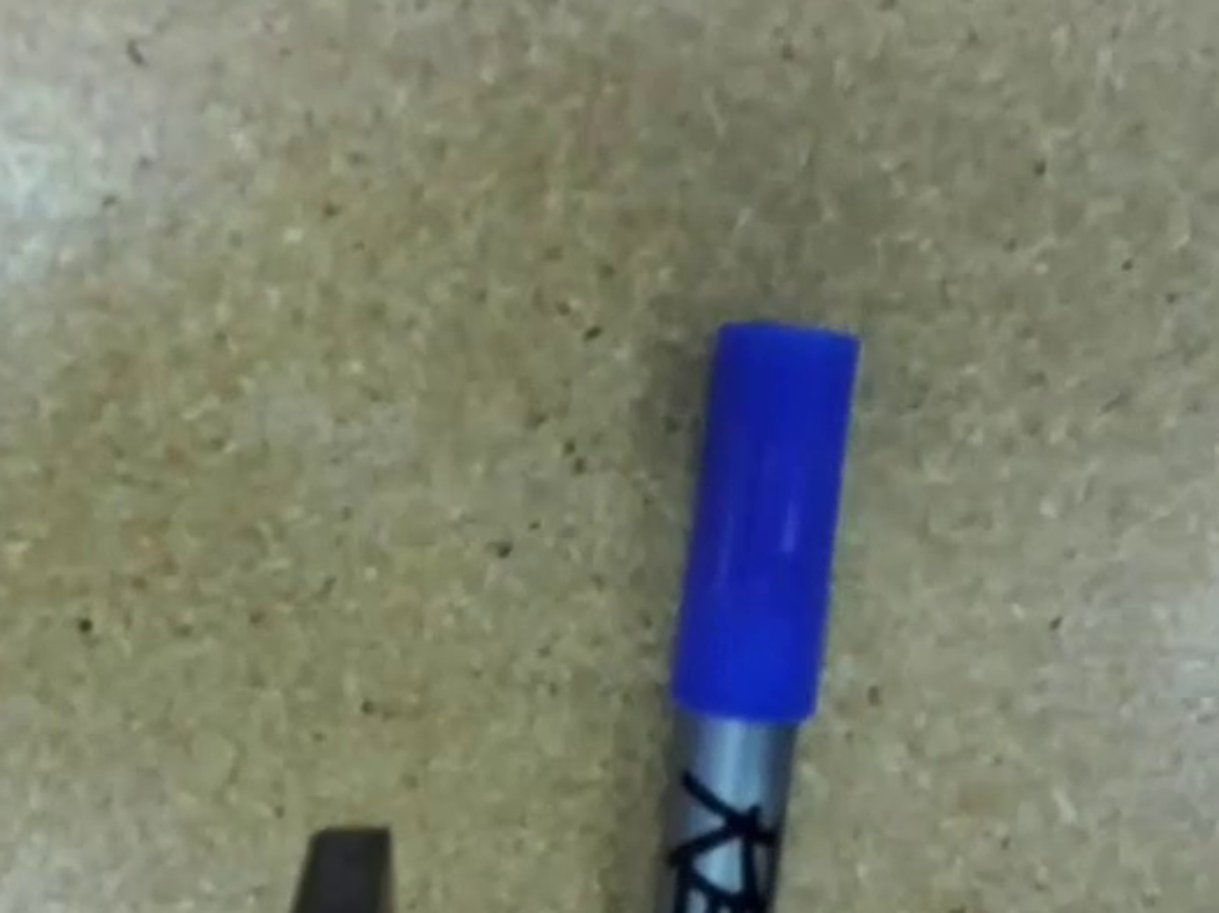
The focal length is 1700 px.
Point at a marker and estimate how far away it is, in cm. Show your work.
Position in the image: (747, 654)
Edge pixels: (672, 780), (789, 794)
Size in the image = √((789 − 672)² + (794 − 780)²) = 118 px
True size ≈ 1.5 cm
Distance = focal length × true size ÷ size in the image = 1700 × 1.5 ÷ 118 = 21.6 cm
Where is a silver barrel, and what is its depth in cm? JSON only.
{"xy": [726, 754], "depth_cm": 21.2}
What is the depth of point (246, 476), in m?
0.21
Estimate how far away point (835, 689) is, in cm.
22.8
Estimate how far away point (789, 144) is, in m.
0.21
